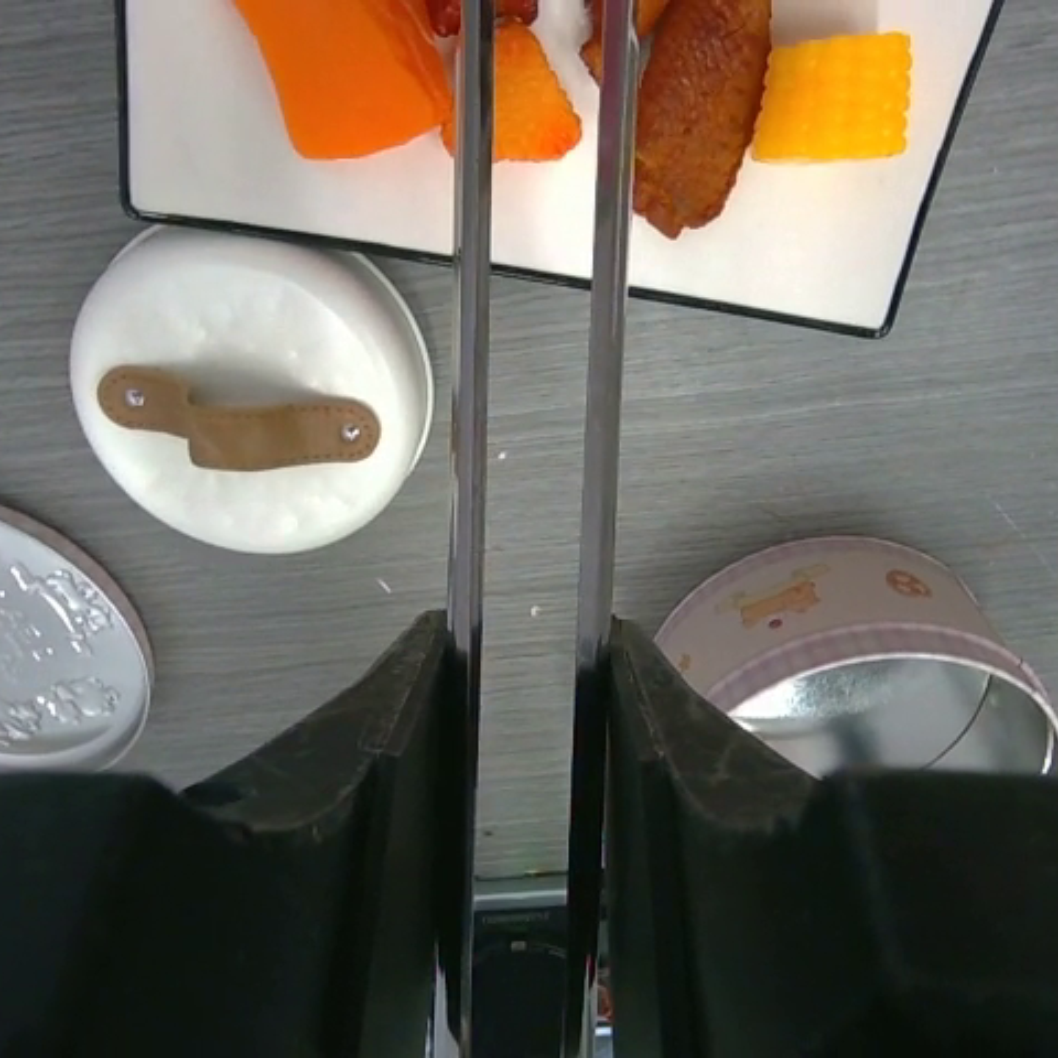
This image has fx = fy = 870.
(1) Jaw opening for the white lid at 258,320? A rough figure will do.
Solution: 106 mm
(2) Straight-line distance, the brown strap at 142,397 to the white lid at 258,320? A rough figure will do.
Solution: 44 mm
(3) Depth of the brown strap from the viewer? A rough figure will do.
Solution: 253 mm
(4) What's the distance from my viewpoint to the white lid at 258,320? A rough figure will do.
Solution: 243 mm
